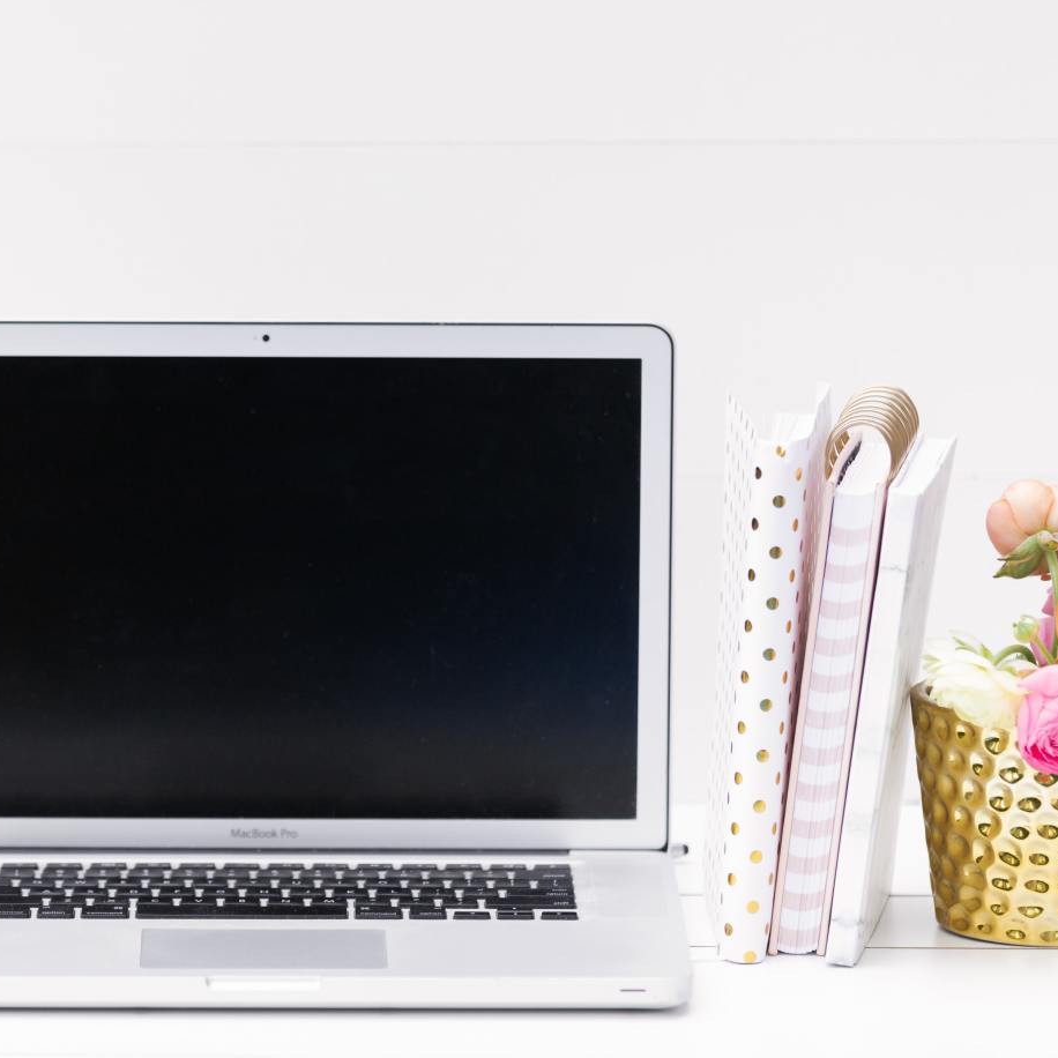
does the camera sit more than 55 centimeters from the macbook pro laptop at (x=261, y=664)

yes

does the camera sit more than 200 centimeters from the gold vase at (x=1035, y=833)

no

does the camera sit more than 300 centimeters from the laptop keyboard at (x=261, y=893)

no

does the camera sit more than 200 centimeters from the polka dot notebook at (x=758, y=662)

no

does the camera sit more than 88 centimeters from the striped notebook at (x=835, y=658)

yes

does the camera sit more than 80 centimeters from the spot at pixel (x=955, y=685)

yes

